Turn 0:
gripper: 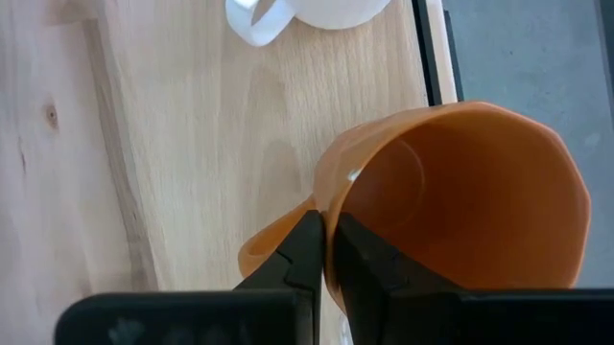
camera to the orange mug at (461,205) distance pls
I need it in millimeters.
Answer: 149
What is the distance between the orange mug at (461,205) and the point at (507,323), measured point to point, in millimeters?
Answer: 124
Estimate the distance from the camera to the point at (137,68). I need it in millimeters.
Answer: 199
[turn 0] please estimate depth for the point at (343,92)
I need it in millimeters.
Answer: 205
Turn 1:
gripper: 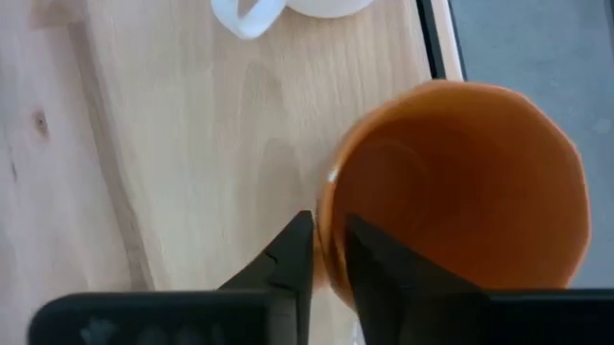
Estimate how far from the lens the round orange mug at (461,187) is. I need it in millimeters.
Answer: 149
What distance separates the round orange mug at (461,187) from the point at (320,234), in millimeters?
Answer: 88
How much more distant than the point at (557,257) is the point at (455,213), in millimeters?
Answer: 48
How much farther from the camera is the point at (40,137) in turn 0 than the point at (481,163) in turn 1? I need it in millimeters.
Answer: 106
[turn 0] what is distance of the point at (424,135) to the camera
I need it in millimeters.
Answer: 150
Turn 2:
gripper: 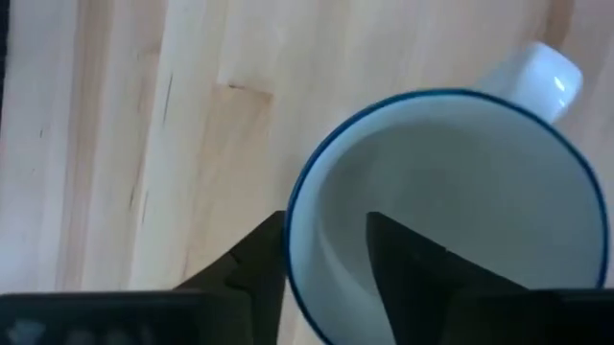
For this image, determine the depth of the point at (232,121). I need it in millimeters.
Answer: 210
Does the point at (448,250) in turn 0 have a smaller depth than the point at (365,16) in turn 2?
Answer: yes
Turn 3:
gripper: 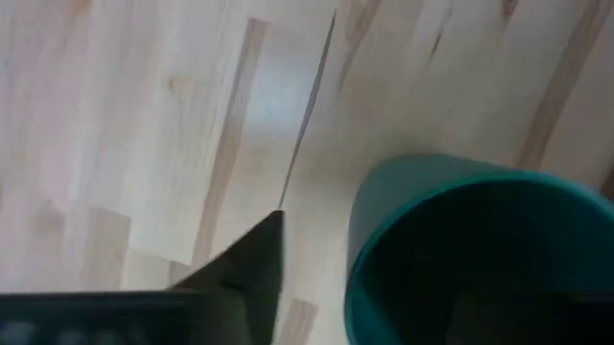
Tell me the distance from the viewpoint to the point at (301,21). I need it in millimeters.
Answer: 166
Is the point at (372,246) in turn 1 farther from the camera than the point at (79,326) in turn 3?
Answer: yes
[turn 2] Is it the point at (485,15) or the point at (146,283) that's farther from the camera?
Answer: point at (146,283)
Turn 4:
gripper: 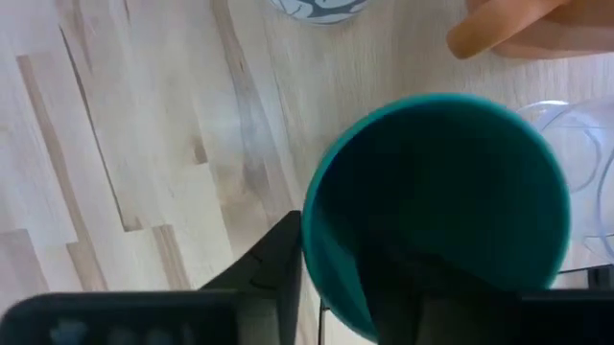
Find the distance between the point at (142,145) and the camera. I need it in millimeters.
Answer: 248
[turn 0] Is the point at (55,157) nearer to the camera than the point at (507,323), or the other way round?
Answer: point at (507,323)
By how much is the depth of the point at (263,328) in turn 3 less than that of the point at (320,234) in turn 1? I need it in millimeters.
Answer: 27
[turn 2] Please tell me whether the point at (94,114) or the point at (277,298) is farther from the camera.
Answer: point at (94,114)
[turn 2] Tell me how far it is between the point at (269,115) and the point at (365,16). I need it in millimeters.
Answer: 84
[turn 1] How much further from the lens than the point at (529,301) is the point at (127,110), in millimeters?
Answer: 153
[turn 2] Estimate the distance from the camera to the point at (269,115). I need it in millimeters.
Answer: 204
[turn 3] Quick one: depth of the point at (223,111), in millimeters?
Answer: 179
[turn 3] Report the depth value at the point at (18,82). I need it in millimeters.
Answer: 185
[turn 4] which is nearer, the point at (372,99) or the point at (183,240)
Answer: point at (372,99)
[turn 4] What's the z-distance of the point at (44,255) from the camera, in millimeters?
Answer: 273
